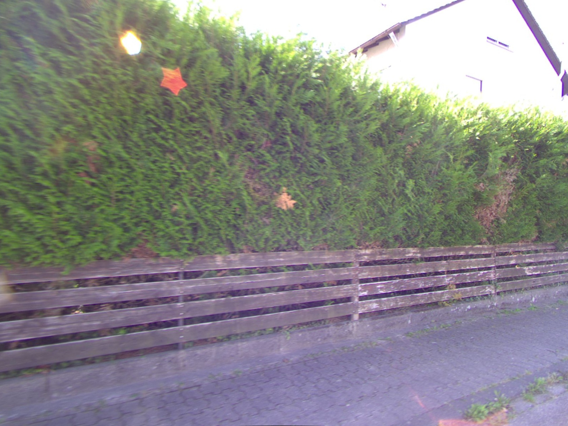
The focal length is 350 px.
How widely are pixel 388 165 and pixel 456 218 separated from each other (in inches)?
59.8

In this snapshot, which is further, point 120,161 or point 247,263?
point 247,263

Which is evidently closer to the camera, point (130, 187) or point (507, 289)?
point (130, 187)

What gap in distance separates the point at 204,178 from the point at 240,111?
657mm

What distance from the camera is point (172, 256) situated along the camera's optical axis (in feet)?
10.00

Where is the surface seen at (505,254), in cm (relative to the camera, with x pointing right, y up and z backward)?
(374, -67, -591)

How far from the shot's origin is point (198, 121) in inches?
118

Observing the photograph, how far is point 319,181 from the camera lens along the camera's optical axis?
3.76 m

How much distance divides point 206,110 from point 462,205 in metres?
3.85

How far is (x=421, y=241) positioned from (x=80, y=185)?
13.2ft

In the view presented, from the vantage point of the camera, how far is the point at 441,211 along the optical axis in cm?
476

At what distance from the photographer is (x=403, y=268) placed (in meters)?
4.68

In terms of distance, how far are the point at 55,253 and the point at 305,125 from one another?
236 centimetres

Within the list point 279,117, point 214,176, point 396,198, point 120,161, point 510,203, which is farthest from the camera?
point 510,203

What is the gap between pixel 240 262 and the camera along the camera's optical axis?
11.4ft

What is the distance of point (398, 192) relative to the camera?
177 inches

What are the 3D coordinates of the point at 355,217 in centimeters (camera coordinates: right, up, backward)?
(85, -6, -416)

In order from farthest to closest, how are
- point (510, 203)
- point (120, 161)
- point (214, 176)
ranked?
point (510, 203) > point (214, 176) > point (120, 161)

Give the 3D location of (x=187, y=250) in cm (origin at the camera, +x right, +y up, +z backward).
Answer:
(-88, -32, -317)

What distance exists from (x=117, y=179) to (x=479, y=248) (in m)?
5.29

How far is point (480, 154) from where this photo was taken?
5034 mm

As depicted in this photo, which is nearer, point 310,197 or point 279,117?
point 279,117

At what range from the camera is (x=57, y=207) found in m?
2.59
